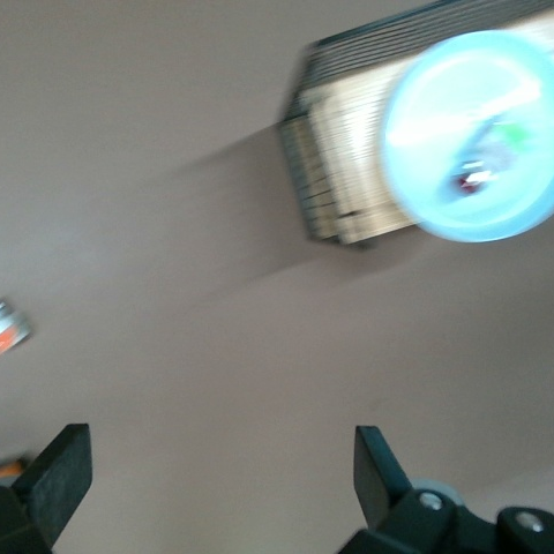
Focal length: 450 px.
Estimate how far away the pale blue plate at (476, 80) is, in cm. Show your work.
Actual size: about 18.3 cm
Opposite edges: (485, 31), (485, 240)
Size in pixels = 240 - 31 = 209 px
Depth = focal length * actual size / size in pixels = 450 * 18.3 / 209 = 39.4 cm
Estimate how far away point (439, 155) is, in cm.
41.8
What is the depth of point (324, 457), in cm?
63.0
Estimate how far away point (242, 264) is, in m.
0.591
